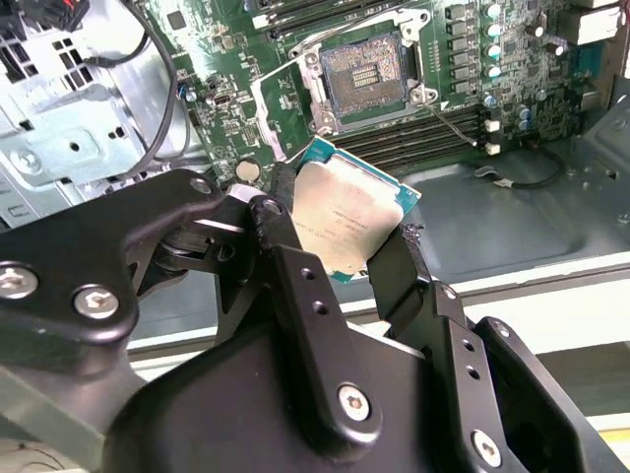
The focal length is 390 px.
Q1. Guess how far the spot at pixel [169, 330] is from the lens.
A: 0.251 metres B: 0.422 metres
A1. A

Q2. Guess how far the spot at pixel [503, 348] is from the lens.
A: 0.103 metres B: 0.202 metres C: 0.053 metres D: 0.027 metres
A2. A

Q3. Guess how far the cpu at [346, 211] is from the lens.
A: 0.144 metres B: 0.222 metres
A3. A

Q4. Guess how far the spot at pixel [103, 41] is from the lens.
A: 0.136 metres B: 0.295 metres
A4. B

Q5. Guess how far the spot at pixel [483, 21] is from the lens.
A: 0.584 metres B: 0.270 metres C: 0.125 metres
A5. B

Q6. Guess how far the spot at pixel [234, 247] is from the lens.
A: 0.156 metres B: 0.109 metres
A6. B

Q7. Give me the range from the camera to the spot at pixel [157, 305].
A: 0.284 metres B: 0.610 metres
A7. A

Q8. Please report the distance between the lens and the spot at pixel [166, 49].
A: 0.132 metres B: 0.285 metres C: 0.617 metres
A8. B

